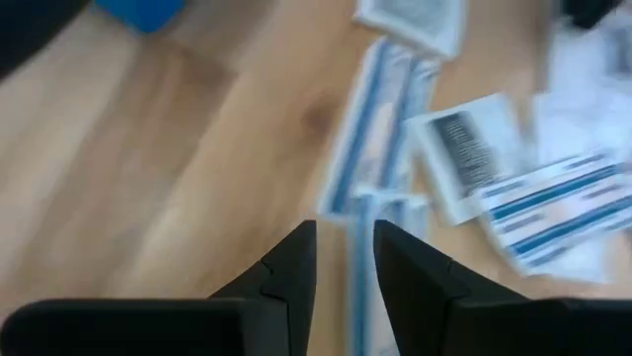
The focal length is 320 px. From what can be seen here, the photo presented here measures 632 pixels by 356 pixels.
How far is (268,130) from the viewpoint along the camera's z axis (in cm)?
11.2

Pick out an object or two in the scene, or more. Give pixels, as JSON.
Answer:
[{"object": "narrow blue-striped bandage strip", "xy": [367, 169]}]

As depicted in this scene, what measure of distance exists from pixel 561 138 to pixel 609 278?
0.062 m

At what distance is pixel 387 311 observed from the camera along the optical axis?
3.65 inches

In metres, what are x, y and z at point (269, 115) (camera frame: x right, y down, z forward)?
(-0.017, -0.023, 0.114)

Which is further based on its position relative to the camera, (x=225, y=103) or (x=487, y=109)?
(x=487, y=109)

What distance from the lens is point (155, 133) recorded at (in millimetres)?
101

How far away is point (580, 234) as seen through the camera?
131mm

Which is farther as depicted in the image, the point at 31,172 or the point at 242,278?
the point at 31,172

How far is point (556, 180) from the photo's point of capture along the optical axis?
138 mm

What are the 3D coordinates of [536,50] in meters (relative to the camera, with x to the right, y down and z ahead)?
(0.115, -0.068, 0.166)

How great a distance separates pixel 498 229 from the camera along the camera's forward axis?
0.399 feet

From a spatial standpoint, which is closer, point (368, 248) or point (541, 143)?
point (368, 248)

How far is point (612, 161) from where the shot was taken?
152mm

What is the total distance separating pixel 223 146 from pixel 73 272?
0.054 metres

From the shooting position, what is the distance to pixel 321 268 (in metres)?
0.102

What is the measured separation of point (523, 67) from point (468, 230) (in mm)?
98

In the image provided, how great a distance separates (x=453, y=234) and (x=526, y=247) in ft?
0.107
